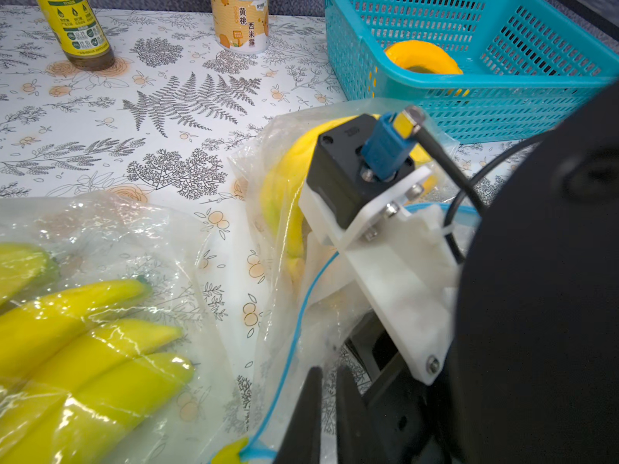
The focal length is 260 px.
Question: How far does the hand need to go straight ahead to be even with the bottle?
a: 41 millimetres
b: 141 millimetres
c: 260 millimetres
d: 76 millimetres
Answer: c

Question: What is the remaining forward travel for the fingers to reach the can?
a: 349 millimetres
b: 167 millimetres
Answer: a

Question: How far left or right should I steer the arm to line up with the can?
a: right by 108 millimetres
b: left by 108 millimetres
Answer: b

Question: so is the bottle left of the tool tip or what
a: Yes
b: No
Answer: a

